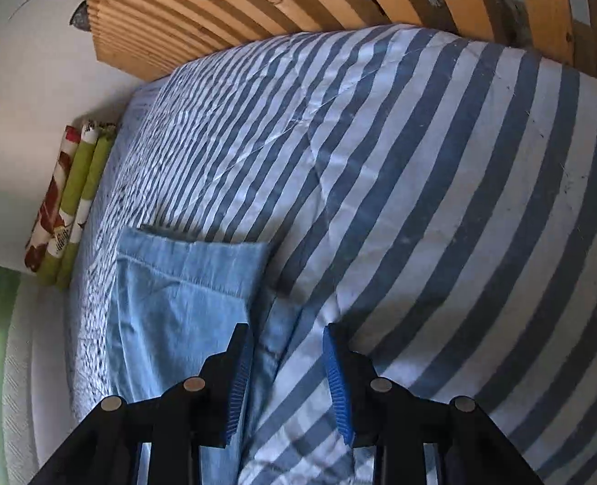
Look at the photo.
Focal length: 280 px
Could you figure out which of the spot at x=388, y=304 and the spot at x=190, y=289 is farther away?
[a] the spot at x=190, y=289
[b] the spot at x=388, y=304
[a]
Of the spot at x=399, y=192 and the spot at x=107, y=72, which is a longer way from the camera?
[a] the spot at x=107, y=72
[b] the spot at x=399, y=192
[a]
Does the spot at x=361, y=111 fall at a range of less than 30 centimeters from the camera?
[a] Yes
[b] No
[a]
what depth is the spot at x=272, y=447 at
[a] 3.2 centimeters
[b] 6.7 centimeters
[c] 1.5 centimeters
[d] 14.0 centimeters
[d]
